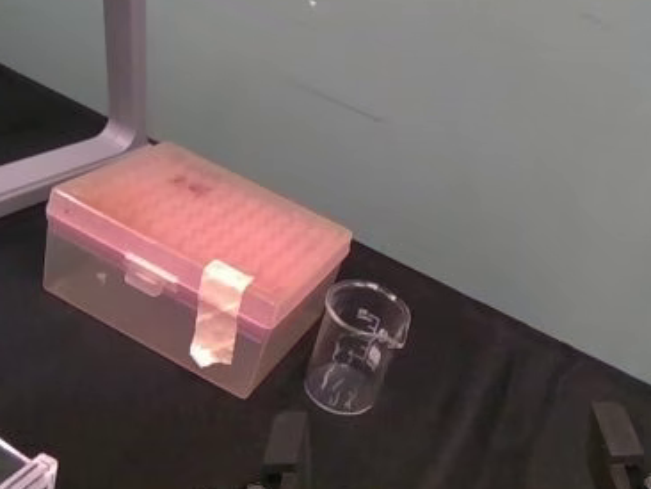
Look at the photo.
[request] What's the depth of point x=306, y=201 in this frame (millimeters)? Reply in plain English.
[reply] Point x=306, y=201 is at a depth of 789 millimeters.
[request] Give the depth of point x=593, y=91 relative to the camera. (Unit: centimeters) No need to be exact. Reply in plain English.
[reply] Point x=593, y=91 has a depth from the camera of 61 centimeters.
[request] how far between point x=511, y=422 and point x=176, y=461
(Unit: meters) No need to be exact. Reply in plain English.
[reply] The direct distance between point x=511, y=422 and point x=176, y=461 works out to 0.16 meters.
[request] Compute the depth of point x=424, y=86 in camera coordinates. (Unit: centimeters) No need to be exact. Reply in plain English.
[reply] Point x=424, y=86 lies at roughly 68 centimeters from the camera.
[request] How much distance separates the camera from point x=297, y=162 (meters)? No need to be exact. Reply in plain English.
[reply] The estimated depth of point x=297, y=162 from the camera is 0.77 meters.
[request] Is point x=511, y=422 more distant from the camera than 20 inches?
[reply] No.
